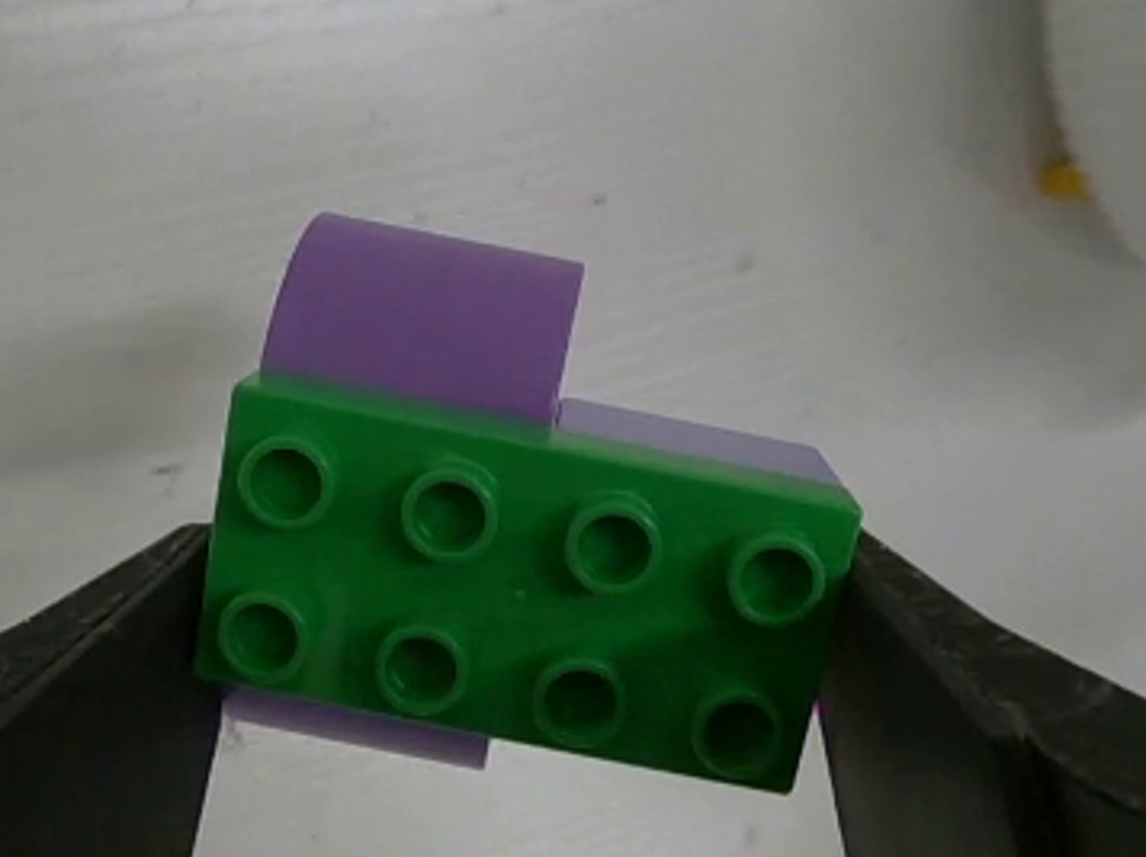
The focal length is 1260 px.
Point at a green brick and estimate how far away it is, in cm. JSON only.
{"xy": [467, 572], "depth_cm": 12.7}
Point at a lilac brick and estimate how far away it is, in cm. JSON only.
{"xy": [386, 309], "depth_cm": 13.6}
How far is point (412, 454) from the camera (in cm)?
12.5
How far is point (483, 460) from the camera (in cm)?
12.5
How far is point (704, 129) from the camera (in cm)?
23.7
